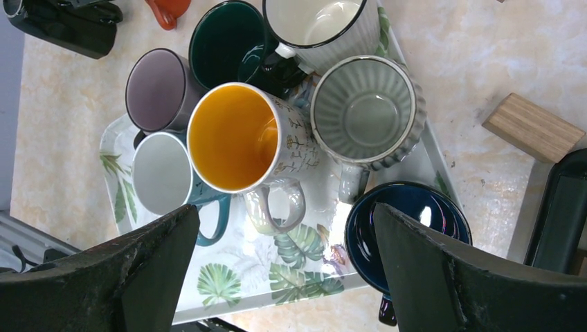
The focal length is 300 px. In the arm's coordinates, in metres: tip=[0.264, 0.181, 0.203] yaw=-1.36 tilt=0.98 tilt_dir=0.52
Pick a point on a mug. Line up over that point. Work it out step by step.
Mug: at (367, 113)
Spot straight below the gripper: (342, 197)
Gap right in the picture ~ 0.012 m
Gap up in the picture ~ 0.084 m
Picture right, in the arm's axes = (cos(yaw), sin(yaw)) = (cos(-1.36), sin(-1.36)) = (0.209, -0.978)
Picture up, in the arm's axes = (-sin(yaw), cos(yaw)) = (0.978, 0.209)
Move = gap right * picture right + gap up * picture up = 0.012 * (0.209, -0.978) + 0.084 * (0.978, 0.209) = (0.085, 0.006) m
Goal = tip + move = (0.264, 0.181) + (0.085, 0.006) = (0.349, 0.187) m
Length of the move = sqrt(0.085**2 + 0.006**2) = 0.085 m
Lined up to begin with (within 0.02 m)? 0.085 >= 0.02, so no
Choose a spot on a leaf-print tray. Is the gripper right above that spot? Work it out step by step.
Leaf-print tray: at (255, 271)
Spot straight below the gripper: (342, 197)
Gap right in the picture ~ -0.125 m
Gap up in the picture ~ -0.098 m
Picture right, in the arm's axes = (cos(yaw), sin(yaw)) = (cos(-1.36), sin(-1.36)) = (0.209, -0.978)
Picture up, in the arm's axes = (-sin(yaw), cos(yaw)) = (0.978, 0.209)
Move = gap right * picture right + gap up * picture up = -0.125 * (0.209, -0.978) + (-0.098) * (0.978, 0.209) = (-0.122, 0.102) m
Goal = tip + move = (0.264, 0.181) + (-0.122, 0.102) = (0.142, 0.283) m
Length of the move = sqrt((-0.122)**2 + 0.102**2) = 0.159 m
Lined up (within 0.02 m)? 0.159 >= 0.02, so no
